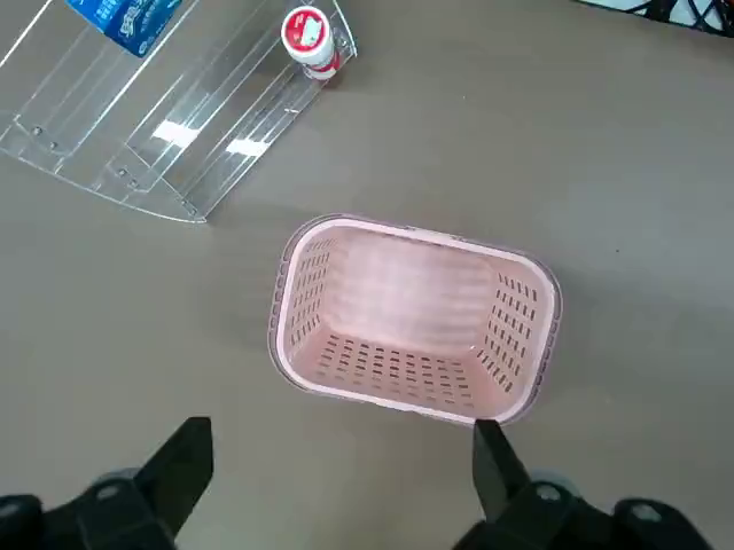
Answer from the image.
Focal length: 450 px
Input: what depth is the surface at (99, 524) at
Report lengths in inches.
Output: Roughly 3.4 in.
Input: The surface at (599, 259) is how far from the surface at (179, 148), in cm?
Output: Around 61.3 cm, point to point.
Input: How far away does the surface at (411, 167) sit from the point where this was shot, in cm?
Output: About 61.8 cm.
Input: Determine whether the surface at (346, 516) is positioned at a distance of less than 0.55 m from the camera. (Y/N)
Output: N
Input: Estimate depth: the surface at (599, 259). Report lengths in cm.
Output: The camera is 62.7 cm from the surface at (599, 259).
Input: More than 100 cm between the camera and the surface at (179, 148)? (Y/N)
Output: N
